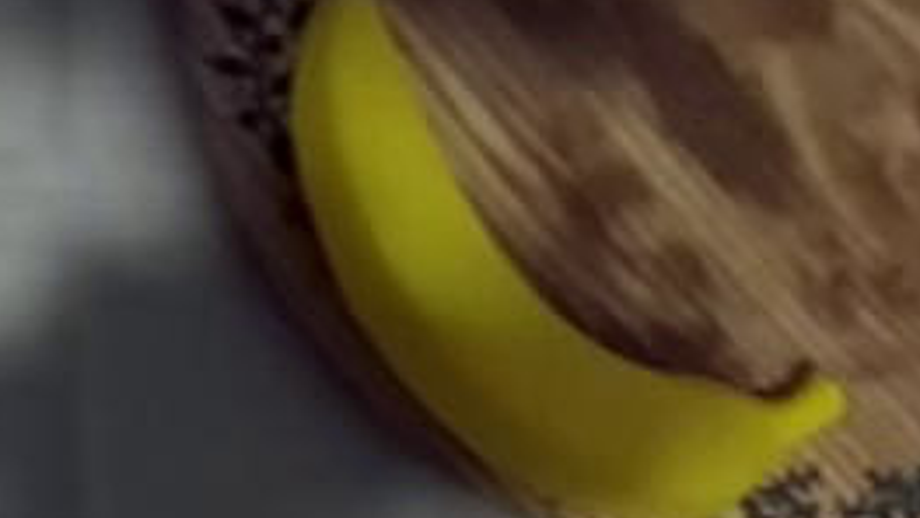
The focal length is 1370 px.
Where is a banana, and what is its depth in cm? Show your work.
Pixel: (638, 446)
Edge pixels: (290, 112), (742, 493)
Size in the image = √((742 − 290)² + (493 − 112)²) = 591 px
Physical size ≈ 12.2 cm
Distance = focal length × physical size ÷ size in the image = 1370 × 12.2 ÷ 591 = 28.3 cm
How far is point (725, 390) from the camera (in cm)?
29.2
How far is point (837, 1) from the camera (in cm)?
32.4
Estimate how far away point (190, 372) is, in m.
0.282
